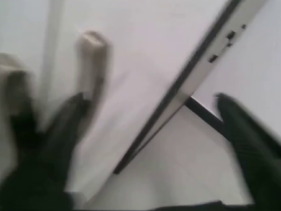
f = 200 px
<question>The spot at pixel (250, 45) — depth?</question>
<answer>0.929 metres</answer>
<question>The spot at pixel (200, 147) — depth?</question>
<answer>1.036 metres</answer>
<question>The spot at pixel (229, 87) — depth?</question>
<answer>1.043 metres</answer>
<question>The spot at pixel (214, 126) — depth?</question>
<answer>1.152 metres</answer>
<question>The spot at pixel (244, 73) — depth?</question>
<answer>0.986 metres</answer>
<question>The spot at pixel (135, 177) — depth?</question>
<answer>0.779 metres</answer>
